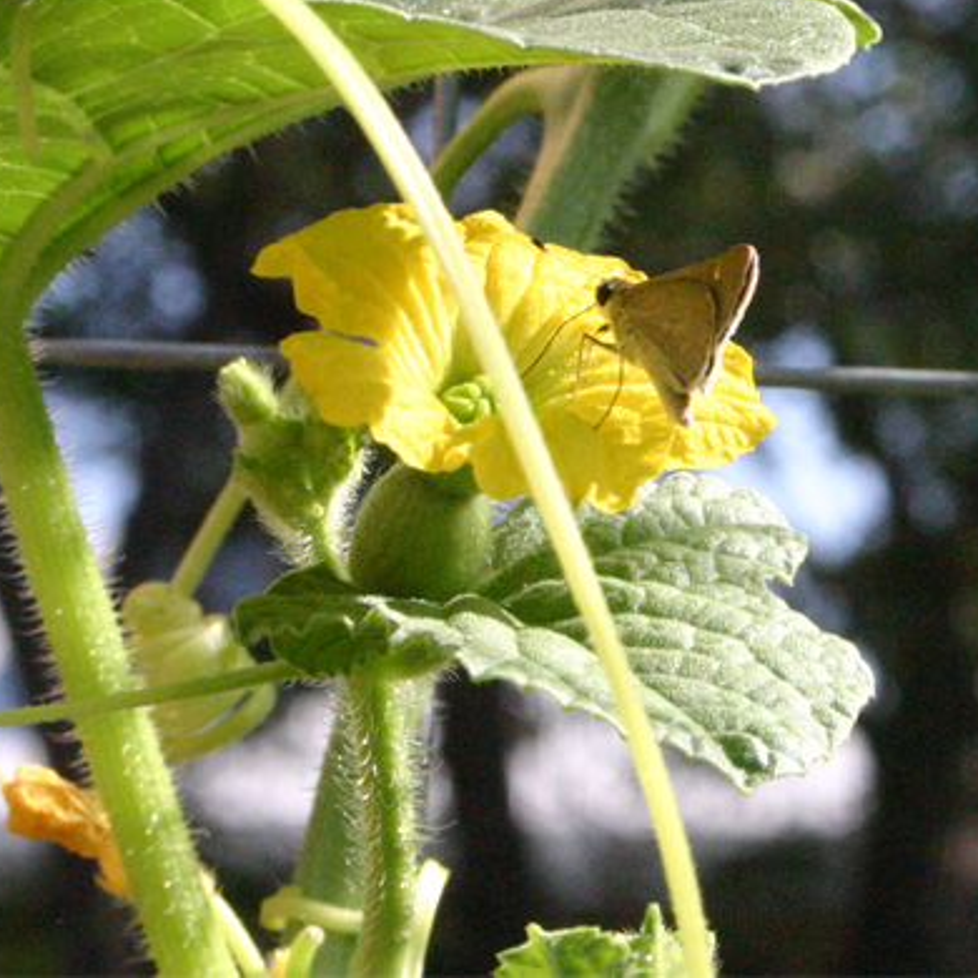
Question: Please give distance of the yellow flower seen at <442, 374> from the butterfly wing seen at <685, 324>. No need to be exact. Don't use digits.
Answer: Three centimetres

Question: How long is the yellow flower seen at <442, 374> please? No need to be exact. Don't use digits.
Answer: Four centimetres

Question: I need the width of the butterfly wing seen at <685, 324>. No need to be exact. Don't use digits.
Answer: One centimetre

